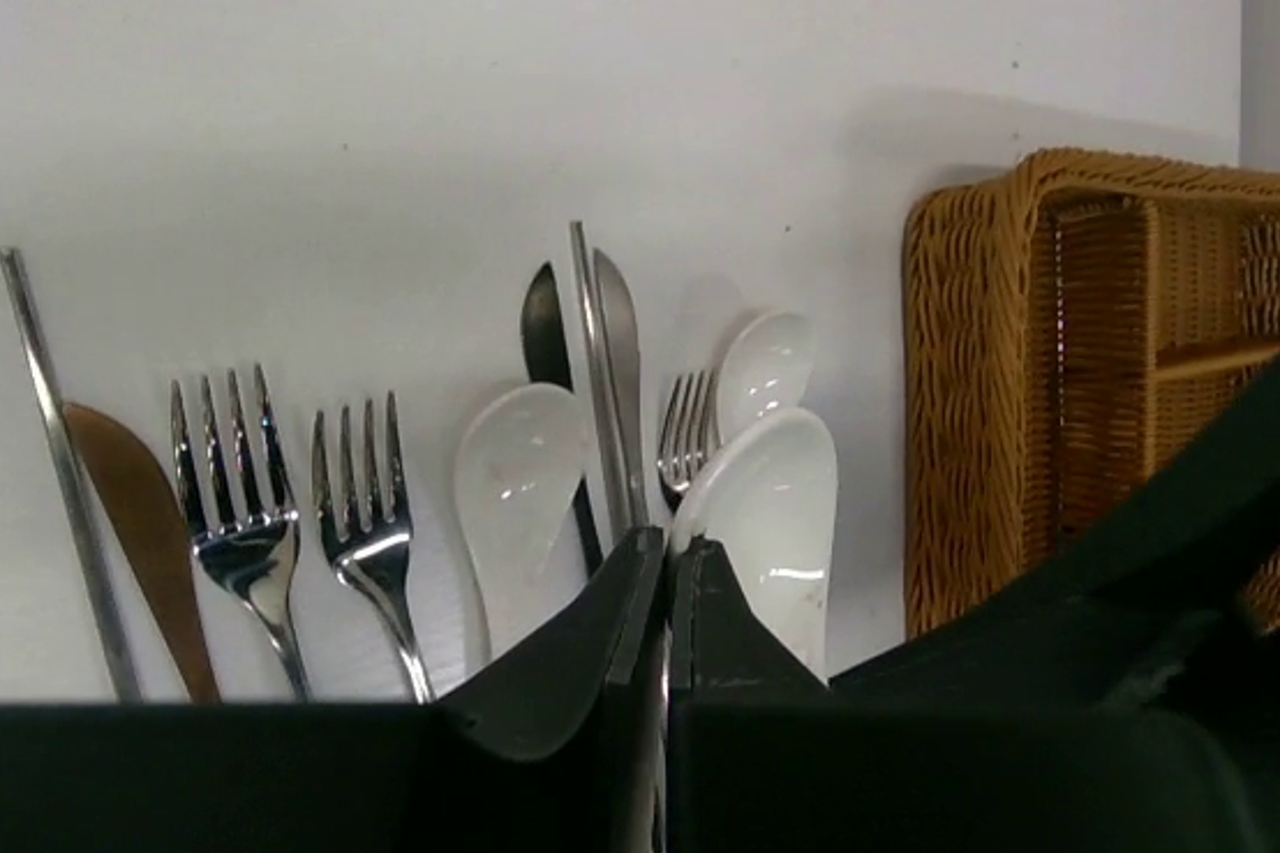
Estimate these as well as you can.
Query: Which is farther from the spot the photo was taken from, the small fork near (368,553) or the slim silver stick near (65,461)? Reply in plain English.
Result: It would be the small fork.
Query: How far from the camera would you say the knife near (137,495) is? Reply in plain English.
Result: Estimated at 21.8 cm.
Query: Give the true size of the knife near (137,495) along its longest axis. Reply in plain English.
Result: 6.7 cm or so.
